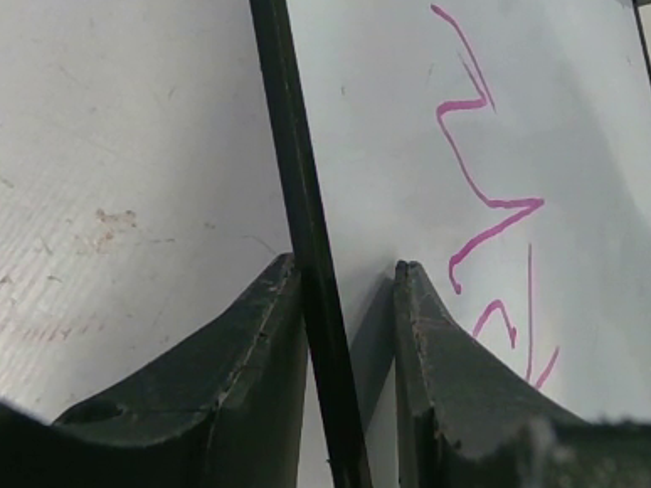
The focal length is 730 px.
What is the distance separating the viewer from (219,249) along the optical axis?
0.312m

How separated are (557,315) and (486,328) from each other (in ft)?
0.142

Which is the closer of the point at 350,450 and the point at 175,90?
the point at 350,450

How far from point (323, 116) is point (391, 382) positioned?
54mm

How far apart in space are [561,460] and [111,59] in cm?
30.2

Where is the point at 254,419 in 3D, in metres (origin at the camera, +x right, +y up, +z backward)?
(-0.007, -0.017, -0.074)

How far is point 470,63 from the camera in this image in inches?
7.56

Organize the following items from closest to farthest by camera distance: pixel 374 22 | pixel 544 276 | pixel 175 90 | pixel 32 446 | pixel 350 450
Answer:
1. pixel 32 446
2. pixel 350 450
3. pixel 374 22
4. pixel 544 276
5. pixel 175 90

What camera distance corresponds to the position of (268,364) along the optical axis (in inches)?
3.60

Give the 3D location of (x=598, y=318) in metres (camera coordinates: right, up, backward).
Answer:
(0.088, -0.024, -0.232)

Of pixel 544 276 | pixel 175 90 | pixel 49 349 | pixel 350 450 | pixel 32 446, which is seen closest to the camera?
pixel 32 446

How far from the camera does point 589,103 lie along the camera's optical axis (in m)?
0.257

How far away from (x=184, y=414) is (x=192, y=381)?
12mm

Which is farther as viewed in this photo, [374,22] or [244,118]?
[244,118]

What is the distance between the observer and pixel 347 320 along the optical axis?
0.456ft

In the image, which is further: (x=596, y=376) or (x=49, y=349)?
(x=49, y=349)

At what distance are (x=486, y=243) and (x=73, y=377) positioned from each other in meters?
0.181

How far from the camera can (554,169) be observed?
222 millimetres

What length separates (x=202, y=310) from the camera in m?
0.307

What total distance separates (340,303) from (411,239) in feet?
0.094

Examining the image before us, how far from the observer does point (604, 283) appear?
0.793 ft

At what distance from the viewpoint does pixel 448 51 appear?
0.185 m

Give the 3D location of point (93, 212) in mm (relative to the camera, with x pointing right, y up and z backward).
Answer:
(-92, 13, -297)
